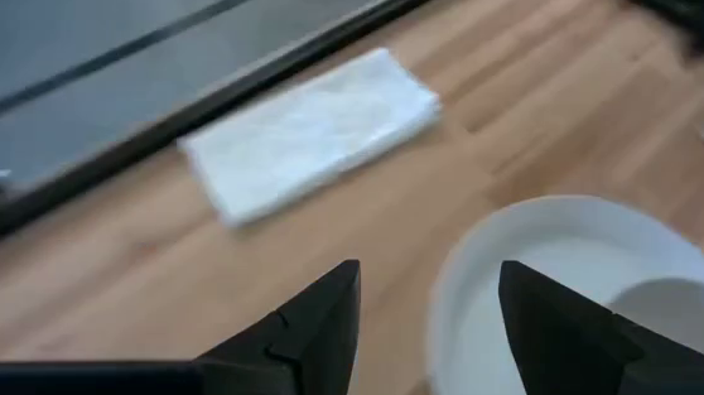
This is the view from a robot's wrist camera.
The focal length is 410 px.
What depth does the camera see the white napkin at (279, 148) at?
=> 398mm
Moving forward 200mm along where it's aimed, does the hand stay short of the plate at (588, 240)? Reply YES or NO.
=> YES
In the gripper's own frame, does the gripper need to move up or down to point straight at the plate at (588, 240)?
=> down
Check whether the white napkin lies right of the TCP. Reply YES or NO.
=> NO
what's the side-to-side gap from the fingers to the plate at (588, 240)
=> 161mm right
